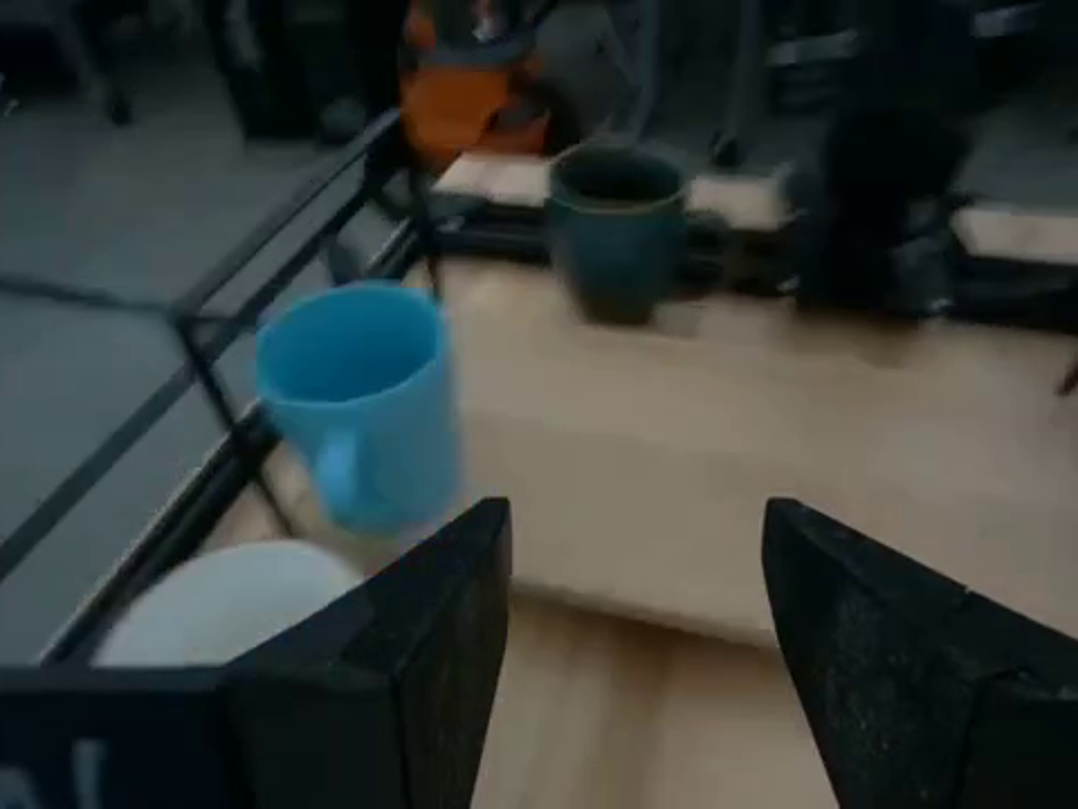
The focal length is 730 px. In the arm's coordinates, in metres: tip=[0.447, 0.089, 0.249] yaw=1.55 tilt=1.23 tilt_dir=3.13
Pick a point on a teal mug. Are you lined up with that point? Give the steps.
Teal mug: pixel (627, 288)
Going straight down, the gripper lands: below the picture
Gap right in the picture ≈ 0.015 m
Gap up in the picture ≈ 0.372 m
Picture right, in the arm's axes = (cos(yaw), sin(yaw)) = (cos(1.55), sin(1.55)) = (0.021, 1.000)
Picture up, in the arm's axes = (-sin(yaw), cos(yaw)) = (-1.000, 0.021)
Move = gap right × picture right + gap up × picture up = 0.015 × (0.021, 1.000) + 0.372 × (-1.000, 0.021) = (-0.372, 0.023) m
Goal = tip + move = (0.447, 0.089) + (-0.372, 0.023) = (0.075, 0.112) m
Length of the move = √((-0.372)² + 0.023²) = 0.373 m
Lined up (within 0.02 m)? 0.373 ≥ 0.02, so no
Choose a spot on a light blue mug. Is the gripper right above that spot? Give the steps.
Light blue mug: pixel (351, 358)
Going straight down, the gripper lands: below the picture
Gap right in the picture ≈ -0.127 m
Gap up in the picture ≈ 0.219 m
Picture right, in the arm's axes = (cos(yaw), sin(yaw)) = (cos(1.55), sin(1.55)) = (0.021, 1.000)
Picture up, in the arm's axes = (-sin(yaw), cos(yaw)) = (-1.000, 0.021)
Move = gap right × picture right + gap up × picture up = -0.127 × (0.021, 1.000) + 0.219 × (-1.000, 0.021) = (-0.222, -0.122) m
Goal = tip + move = (0.447, 0.089) + (-0.222, -0.122) = (0.225, -0.033) m
Length of the move = √((-0.222)² + (-0.122)²) = 0.253 m
Lined up (within 0.02 m)? 0.253 ≥ 0.02, so no
